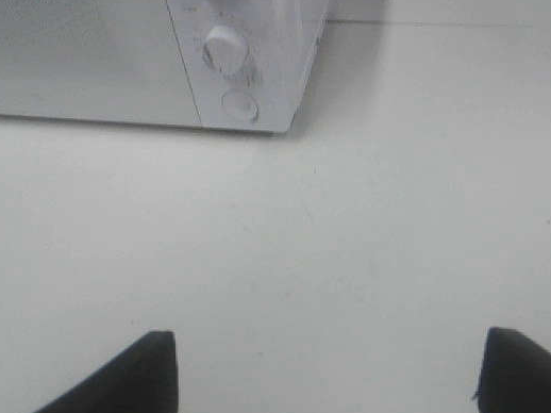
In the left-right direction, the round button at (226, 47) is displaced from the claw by eight centimetres to the left.
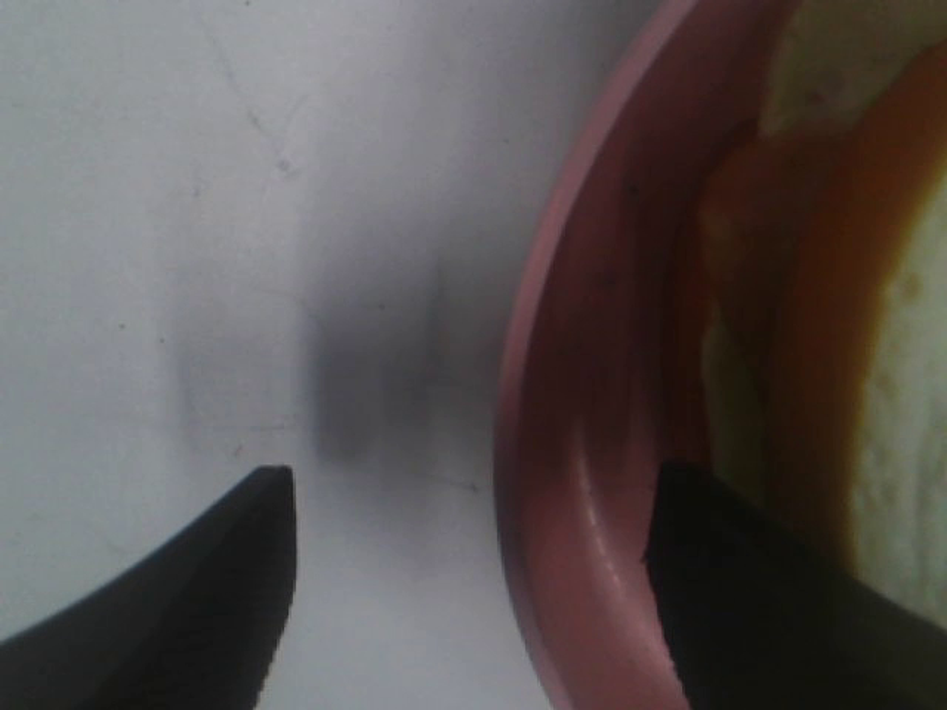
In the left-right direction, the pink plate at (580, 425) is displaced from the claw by two centimetres to the right.
